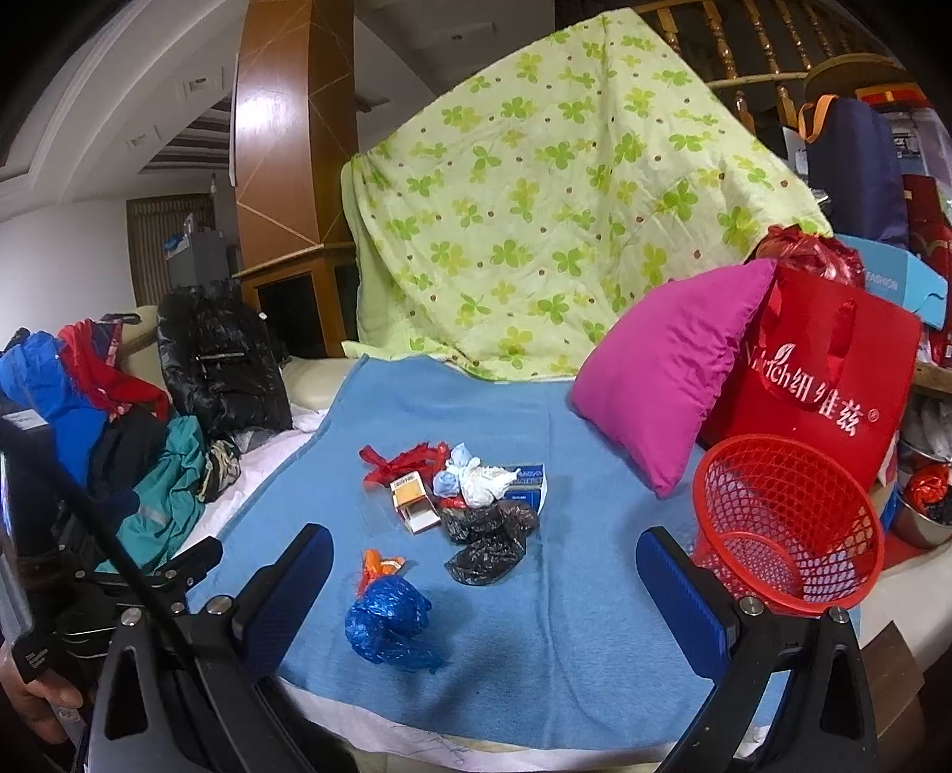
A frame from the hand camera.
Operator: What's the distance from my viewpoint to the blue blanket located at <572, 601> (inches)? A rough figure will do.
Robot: That's 14 in.
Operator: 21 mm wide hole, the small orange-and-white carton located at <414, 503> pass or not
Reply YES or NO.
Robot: NO
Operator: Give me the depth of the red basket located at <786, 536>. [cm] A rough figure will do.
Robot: It's 34 cm away.
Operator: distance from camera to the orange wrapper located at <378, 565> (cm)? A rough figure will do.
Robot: Approximately 40 cm.
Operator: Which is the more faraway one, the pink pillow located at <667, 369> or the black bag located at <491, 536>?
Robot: The more distant is the pink pillow.
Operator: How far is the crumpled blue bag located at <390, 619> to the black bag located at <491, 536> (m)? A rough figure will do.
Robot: It comes to 0.15 m.
